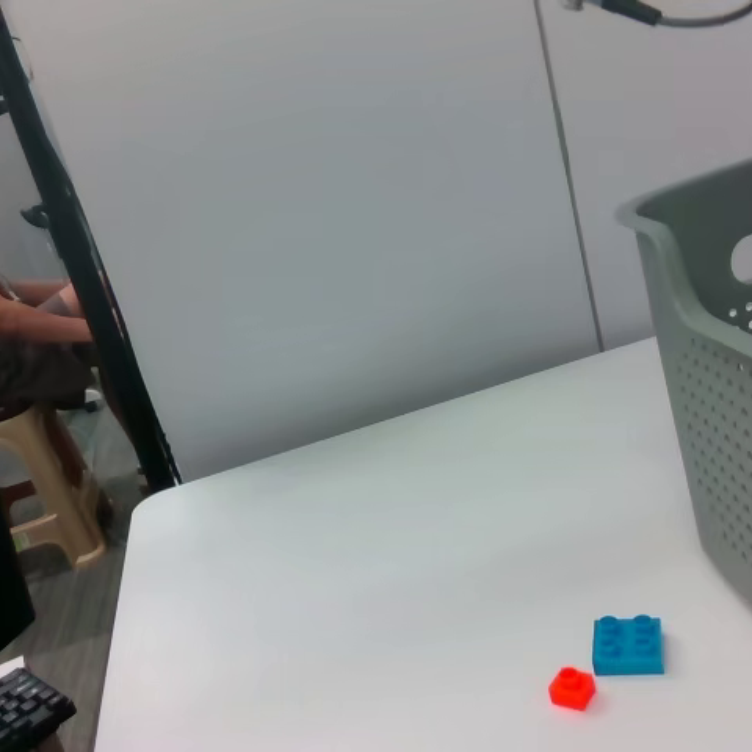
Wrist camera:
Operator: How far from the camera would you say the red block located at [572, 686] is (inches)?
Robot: I'd say 17.1 in.
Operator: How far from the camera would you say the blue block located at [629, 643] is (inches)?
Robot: I'd say 17.9 in.
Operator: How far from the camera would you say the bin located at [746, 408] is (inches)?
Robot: I'd say 15.1 in.
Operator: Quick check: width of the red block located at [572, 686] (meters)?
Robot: I'd say 0.020 m.
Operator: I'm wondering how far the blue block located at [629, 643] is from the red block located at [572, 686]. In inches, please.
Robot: My estimate is 1.6 in.
